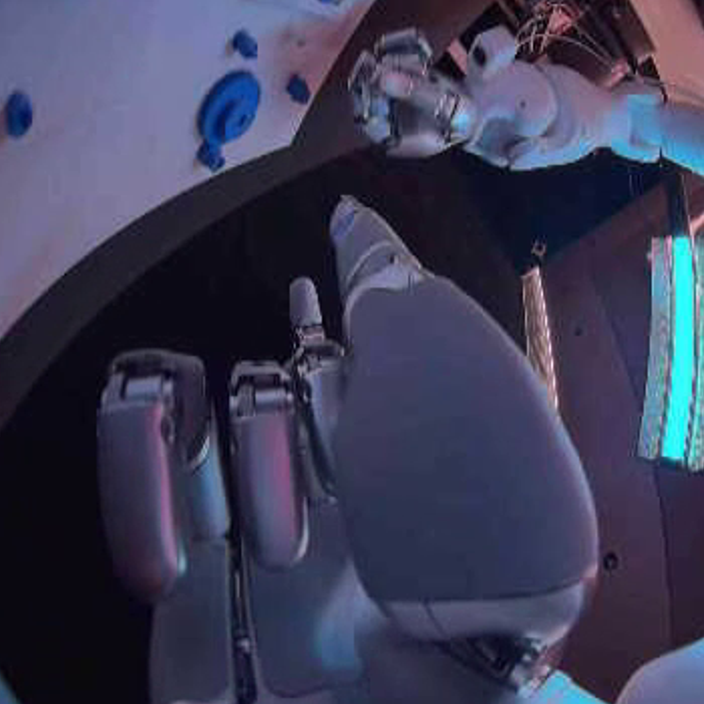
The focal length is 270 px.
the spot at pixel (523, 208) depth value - 7.0 ft
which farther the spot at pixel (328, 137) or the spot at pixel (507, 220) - The spot at pixel (507, 220)
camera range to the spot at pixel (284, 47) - 0.6 ft
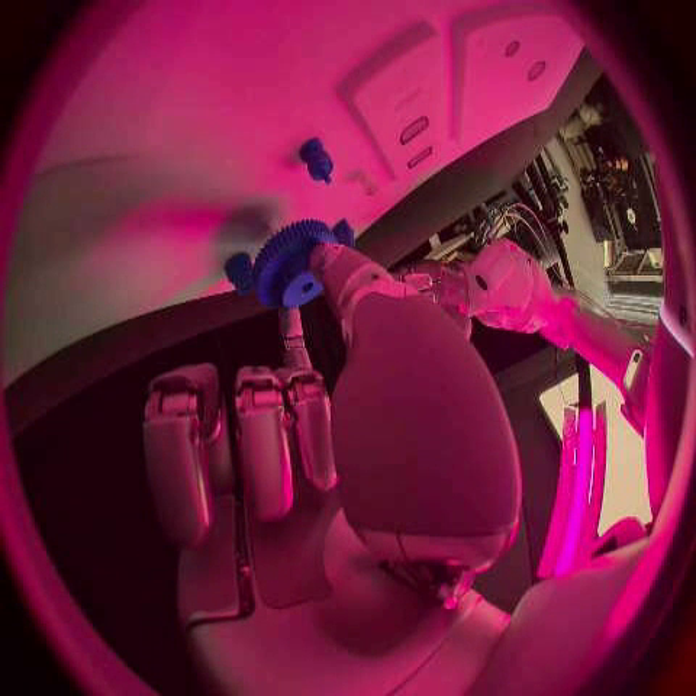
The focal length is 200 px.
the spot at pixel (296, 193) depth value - 0.4 ft
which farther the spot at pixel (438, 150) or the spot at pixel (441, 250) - The spot at pixel (441, 250)
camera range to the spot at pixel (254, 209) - 0.3 ft
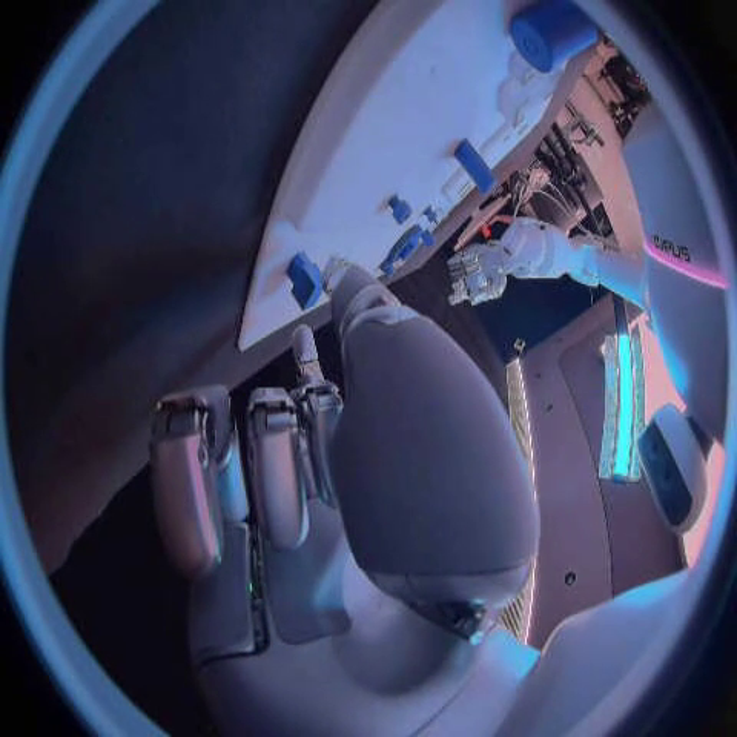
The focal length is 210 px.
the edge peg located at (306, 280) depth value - 0.4 ft
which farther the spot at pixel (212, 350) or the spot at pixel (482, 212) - The spot at pixel (482, 212)
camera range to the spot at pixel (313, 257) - 0.5 ft
